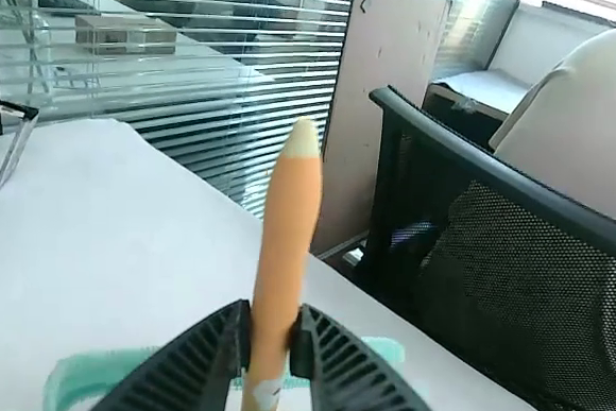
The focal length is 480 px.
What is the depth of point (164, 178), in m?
0.618
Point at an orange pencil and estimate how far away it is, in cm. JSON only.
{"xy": [293, 194], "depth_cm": 11.9}
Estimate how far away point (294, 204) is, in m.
0.120
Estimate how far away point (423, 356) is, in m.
0.475
